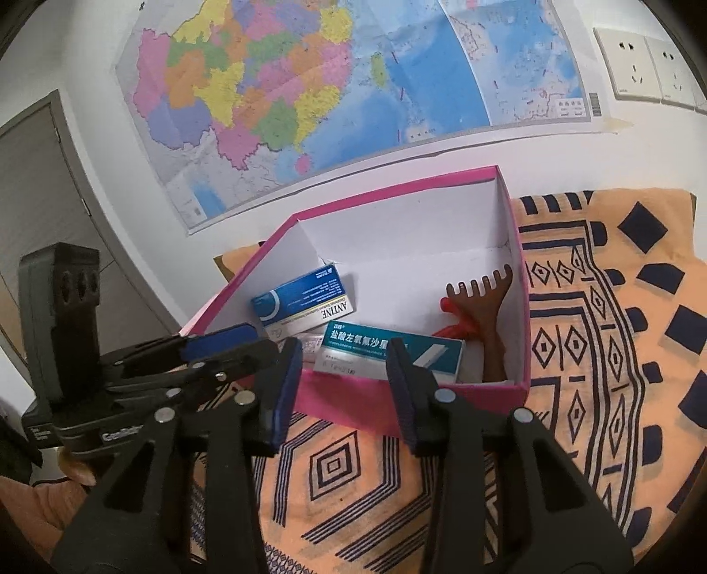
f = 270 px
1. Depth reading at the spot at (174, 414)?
Roughly 6.4 centimeters
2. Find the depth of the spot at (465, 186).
Roughly 26.2 centimeters
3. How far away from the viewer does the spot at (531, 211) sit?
Roughly 25.0 centimeters
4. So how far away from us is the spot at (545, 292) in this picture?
Roughly 22.1 centimeters
